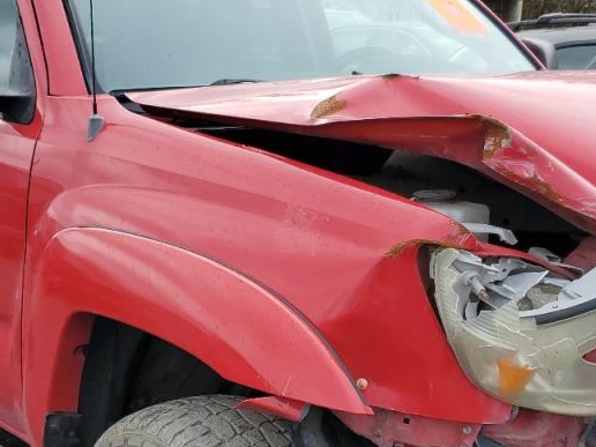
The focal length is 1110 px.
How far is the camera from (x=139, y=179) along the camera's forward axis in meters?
2.50

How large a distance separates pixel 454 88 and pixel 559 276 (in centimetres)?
43

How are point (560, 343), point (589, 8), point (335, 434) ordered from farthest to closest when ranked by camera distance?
1. point (589, 8)
2. point (335, 434)
3. point (560, 343)

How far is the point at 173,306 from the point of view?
2.25 m

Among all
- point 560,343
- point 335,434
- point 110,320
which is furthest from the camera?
point 110,320

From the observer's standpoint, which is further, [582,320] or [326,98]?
[326,98]

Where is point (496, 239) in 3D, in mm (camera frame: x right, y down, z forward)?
(364, 32, 2074)

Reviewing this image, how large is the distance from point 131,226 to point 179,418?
436 millimetres

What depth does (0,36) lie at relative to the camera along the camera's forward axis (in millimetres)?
3107

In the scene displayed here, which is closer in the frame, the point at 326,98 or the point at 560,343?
the point at 560,343

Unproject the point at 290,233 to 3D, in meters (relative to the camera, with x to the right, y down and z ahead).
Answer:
(-0.01, 0.02, 2.11)

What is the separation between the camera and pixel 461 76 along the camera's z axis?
98.8 inches

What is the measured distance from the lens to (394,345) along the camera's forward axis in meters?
1.95

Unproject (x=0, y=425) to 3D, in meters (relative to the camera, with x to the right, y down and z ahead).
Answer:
(-0.88, 0.59, 3.22)

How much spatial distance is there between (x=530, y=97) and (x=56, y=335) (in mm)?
1237

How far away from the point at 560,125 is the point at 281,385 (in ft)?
2.33

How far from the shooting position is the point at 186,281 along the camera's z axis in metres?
2.24

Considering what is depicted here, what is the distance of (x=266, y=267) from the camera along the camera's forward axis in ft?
6.97

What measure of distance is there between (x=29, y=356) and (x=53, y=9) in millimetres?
901

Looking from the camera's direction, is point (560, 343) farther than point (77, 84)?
No

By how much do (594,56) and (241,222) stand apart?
5075mm

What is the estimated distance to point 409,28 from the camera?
3.67 m

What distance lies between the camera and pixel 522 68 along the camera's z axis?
12.5ft
